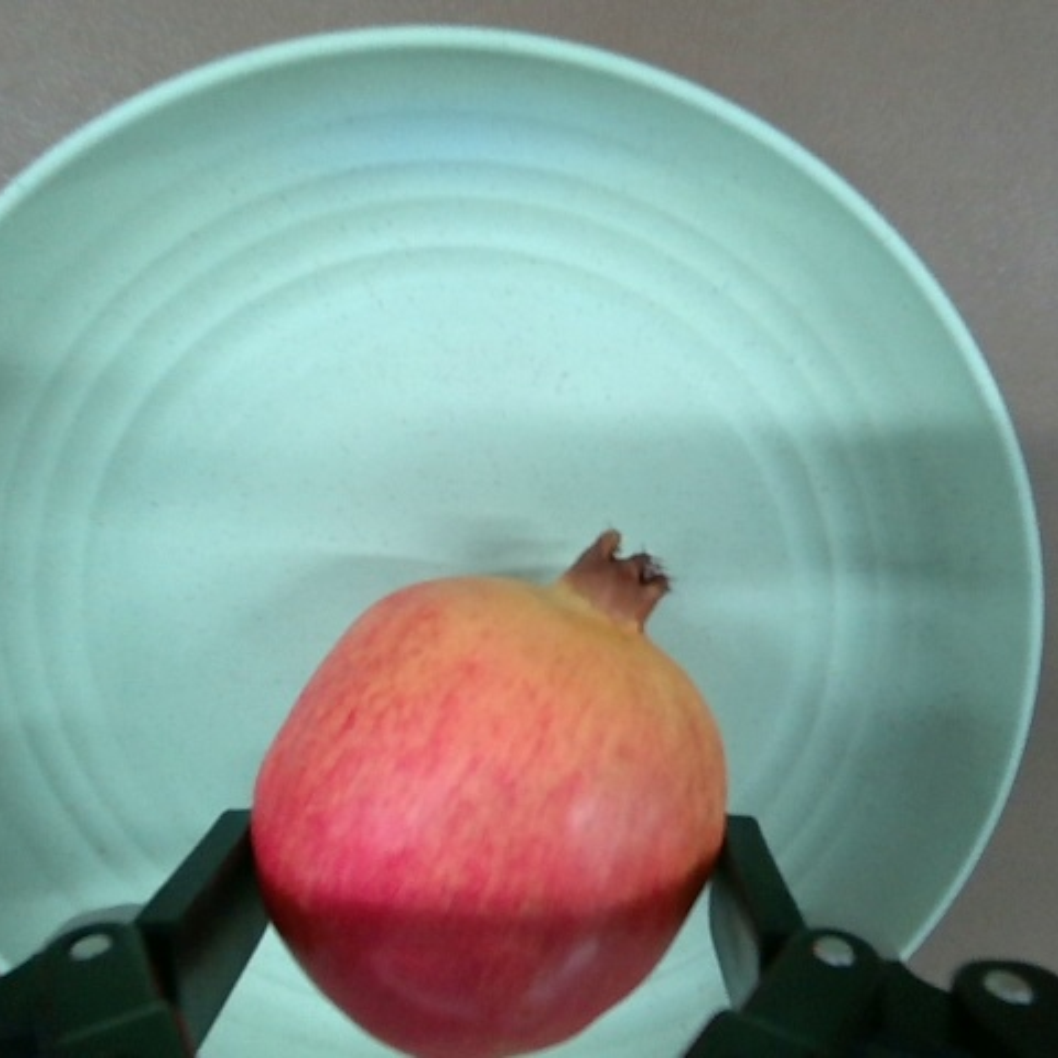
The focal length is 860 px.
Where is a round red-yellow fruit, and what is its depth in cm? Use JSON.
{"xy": [490, 794], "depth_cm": 12.1}
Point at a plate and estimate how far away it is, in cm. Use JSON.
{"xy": [373, 309], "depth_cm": 16.6}
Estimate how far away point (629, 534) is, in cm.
17.9
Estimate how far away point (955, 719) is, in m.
0.170
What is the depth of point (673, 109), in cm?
13.4
